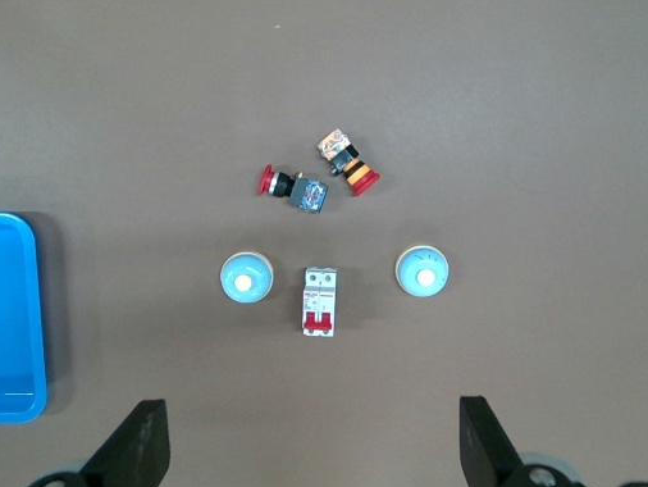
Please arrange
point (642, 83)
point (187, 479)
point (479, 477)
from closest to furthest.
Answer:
point (479, 477) → point (642, 83) → point (187, 479)

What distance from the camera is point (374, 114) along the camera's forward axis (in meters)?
0.588

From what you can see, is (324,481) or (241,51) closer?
(241,51)

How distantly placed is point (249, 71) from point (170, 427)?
18.30 inches

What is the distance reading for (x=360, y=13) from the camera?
57.1cm

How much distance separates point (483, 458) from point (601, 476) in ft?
2.184

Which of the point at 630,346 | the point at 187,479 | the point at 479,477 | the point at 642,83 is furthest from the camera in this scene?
the point at 187,479

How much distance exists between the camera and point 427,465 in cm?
65.3

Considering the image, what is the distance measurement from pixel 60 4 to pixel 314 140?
0.340 metres

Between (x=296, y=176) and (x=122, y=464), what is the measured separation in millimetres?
476

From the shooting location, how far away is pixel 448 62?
1.883 ft

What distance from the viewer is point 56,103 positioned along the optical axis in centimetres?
60.5

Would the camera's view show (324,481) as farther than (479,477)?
Yes

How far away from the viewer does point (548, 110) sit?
0.577m

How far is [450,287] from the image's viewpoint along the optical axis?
61.6 centimetres

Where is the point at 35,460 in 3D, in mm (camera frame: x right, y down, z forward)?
(-382, 287, 679)

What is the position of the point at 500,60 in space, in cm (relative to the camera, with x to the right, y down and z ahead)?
(20.9, -21.7, 57.1)

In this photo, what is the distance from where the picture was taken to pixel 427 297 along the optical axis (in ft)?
2.034

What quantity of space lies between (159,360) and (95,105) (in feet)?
1.072

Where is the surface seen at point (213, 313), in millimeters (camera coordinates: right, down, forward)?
(-139, 88, 636)

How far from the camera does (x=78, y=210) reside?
2.047ft

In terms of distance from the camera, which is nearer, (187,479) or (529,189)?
(529,189)

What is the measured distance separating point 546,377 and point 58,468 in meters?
0.652
